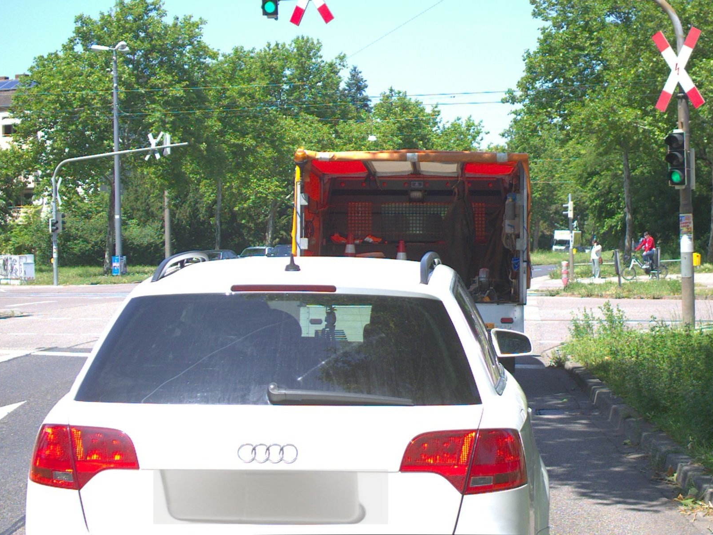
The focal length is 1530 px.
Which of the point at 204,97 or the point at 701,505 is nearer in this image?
the point at 701,505

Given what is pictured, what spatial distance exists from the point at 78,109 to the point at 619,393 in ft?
203

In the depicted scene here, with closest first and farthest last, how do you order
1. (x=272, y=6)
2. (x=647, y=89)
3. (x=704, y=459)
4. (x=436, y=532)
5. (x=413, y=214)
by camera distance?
(x=436, y=532) → (x=704, y=459) → (x=413, y=214) → (x=272, y=6) → (x=647, y=89)

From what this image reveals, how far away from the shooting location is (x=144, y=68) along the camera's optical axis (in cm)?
7514

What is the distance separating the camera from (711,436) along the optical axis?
9.98 meters

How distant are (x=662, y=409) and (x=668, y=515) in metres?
3.27

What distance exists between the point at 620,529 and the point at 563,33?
202ft

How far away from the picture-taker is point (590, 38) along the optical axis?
67928 millimetres

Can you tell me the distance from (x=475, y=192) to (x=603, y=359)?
282cm

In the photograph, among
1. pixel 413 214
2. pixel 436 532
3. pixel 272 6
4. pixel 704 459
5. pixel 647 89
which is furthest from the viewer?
pixel 647 89

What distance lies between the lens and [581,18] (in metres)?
68.8

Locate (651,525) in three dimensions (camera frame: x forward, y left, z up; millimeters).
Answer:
(8175, -1583, -1377)

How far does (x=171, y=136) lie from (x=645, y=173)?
2398 cm

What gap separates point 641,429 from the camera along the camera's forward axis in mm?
11666

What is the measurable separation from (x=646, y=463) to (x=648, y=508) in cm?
166

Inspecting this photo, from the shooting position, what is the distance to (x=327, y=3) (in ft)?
84.1

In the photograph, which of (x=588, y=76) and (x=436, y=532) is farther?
(x=588, y=76)

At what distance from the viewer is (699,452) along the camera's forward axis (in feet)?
32.7

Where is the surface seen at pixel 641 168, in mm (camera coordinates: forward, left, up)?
(71400, -13346, 4626)

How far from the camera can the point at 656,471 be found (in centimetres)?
1017

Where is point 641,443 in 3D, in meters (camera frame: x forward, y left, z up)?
(11.49, -2.15, -1.32)

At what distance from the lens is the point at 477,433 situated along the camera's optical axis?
4.50 meters

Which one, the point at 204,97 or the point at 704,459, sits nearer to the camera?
the point at 704,459
